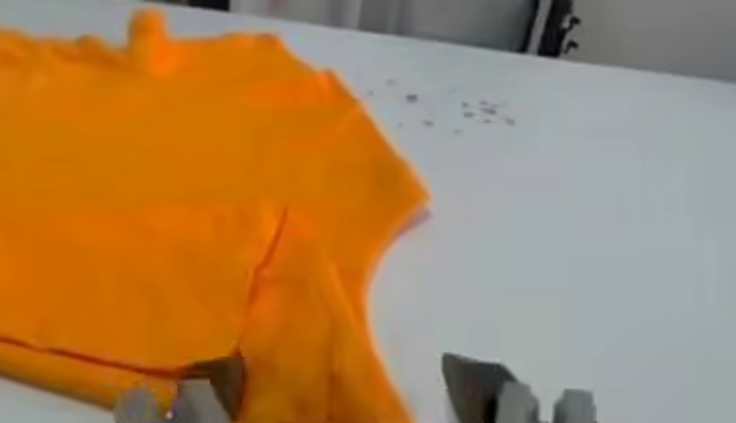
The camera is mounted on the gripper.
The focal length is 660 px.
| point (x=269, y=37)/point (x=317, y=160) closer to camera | point (x=317, y=160) |
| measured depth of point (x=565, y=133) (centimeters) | 46.1 |
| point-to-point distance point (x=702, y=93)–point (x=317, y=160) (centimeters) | 38.3 |
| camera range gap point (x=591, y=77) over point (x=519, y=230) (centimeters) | 23.6 |
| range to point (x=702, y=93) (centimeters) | 58.0 |
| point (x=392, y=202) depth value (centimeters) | 33.6 |
